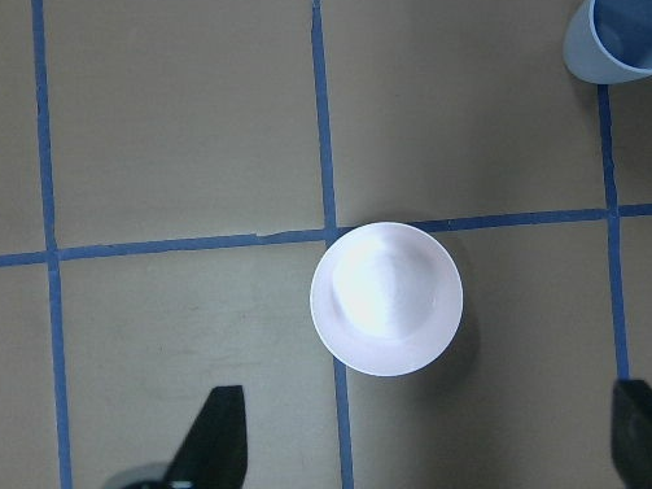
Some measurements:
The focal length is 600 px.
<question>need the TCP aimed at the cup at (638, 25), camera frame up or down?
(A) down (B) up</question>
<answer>(B) up</answer>
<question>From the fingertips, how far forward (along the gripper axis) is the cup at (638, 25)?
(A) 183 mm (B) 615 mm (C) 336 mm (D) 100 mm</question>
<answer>(C) 336 mm</answer>
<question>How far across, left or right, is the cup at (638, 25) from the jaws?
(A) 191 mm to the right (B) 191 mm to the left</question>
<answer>(A) 191 mm to the right</answer>
